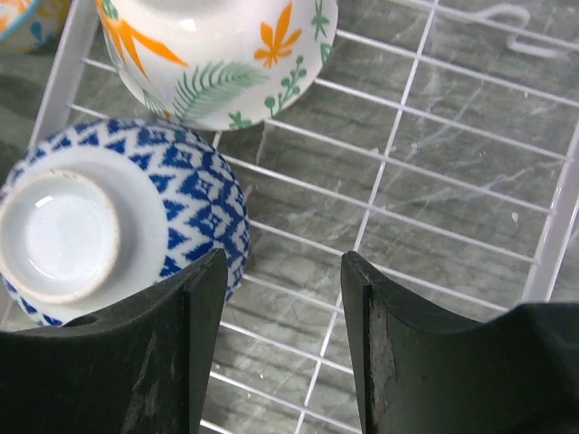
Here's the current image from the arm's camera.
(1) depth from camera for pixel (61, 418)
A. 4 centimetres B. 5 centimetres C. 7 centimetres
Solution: B.
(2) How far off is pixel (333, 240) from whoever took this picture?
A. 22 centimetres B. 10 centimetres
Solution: A.
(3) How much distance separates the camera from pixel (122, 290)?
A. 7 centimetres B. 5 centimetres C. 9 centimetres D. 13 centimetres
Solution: D.
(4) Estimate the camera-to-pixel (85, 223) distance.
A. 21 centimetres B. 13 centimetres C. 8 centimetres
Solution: B.
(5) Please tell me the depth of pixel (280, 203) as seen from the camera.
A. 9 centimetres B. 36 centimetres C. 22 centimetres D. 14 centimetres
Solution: C.
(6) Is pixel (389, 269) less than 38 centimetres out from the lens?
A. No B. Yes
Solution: B.
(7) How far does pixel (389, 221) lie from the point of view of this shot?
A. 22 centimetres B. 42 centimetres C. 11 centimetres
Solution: A.
